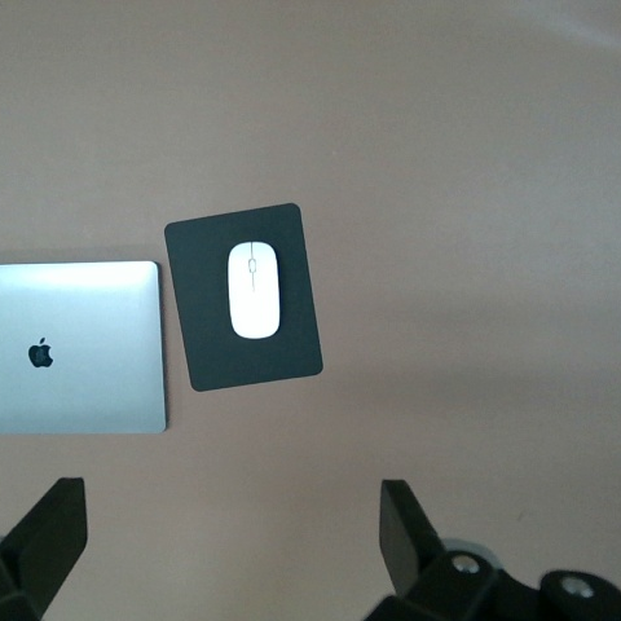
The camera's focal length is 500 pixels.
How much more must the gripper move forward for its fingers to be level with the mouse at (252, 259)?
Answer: 0.426 m
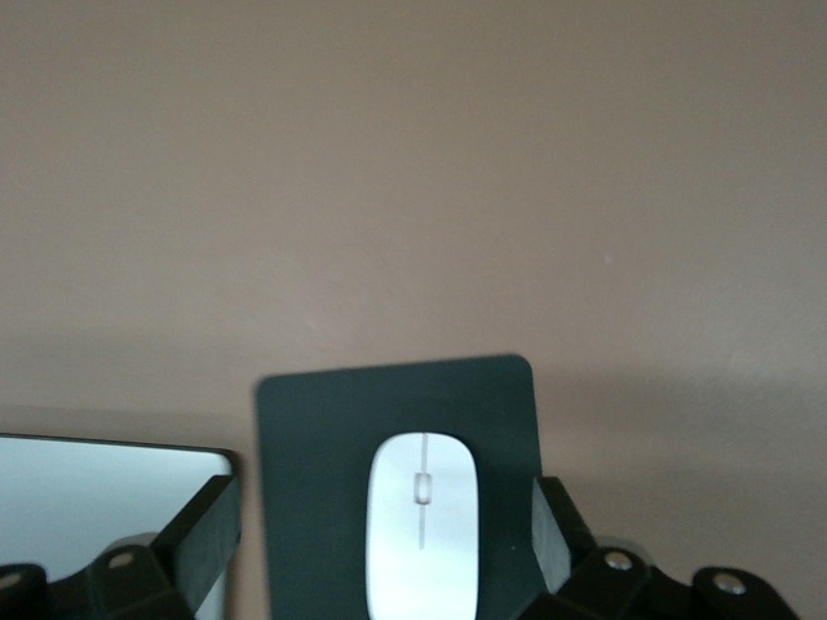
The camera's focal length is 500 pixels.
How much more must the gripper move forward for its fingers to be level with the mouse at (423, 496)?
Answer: 0.092 m
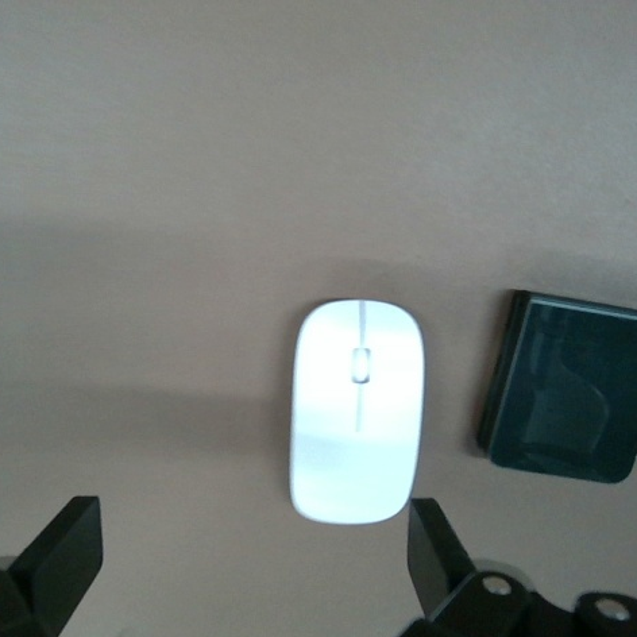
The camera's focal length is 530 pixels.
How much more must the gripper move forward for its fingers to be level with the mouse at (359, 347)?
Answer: 0.067 m
